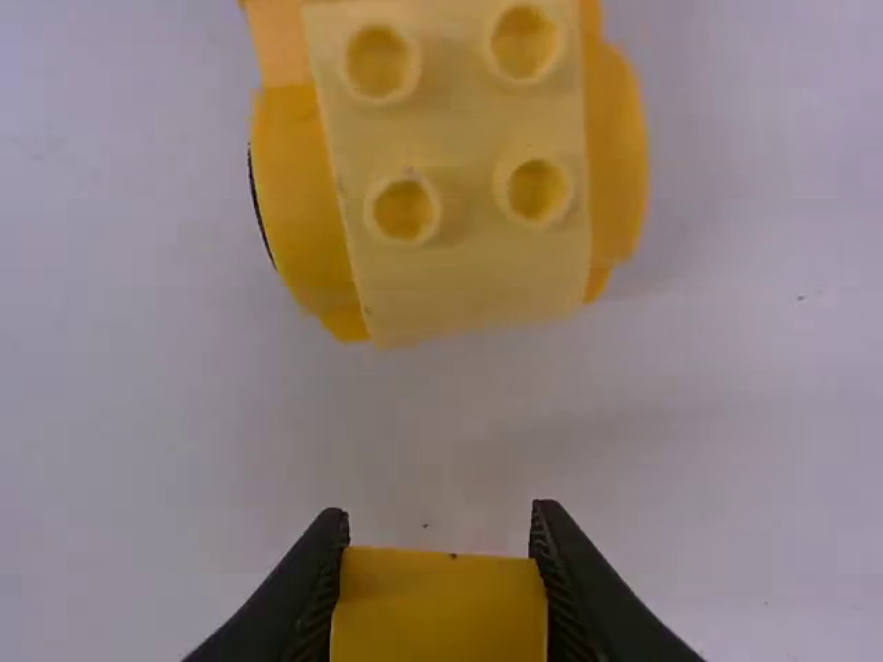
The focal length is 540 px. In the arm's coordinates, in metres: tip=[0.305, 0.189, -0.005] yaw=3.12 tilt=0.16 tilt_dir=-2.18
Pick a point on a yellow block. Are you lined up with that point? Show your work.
Yellow block: pixel (439, 610)
Spot straight below the gripper: (447, 535)
Error right in the image ≈ -0.002 m
Error up in the image ≈ -0.002 m
Image right, in the arm's axes = (cos(yaw), sin(yaw)) = (cos(3.12), sin(3.12)) = (-1.000, 0.022)
Image up, in the arm's axes = (-sin(yaw), cos(yaw)) = (-0.022, -1.000)
Move = error right * image right + error up * image up = -0.002 * (-1.000, 0.022) + (-0.002) * (-0.022, -1.000) = (0.002, 0.002) m
Target = tip + move = (0.305, 0.189) + (0.002, 0.002) = (0.307, 0.191) m
Length of the move = sqrt(0.002^2 + 0.002^2) = 0.003 m
Lined up (within 0.02 m)? 0.003 < 0.02, so yes
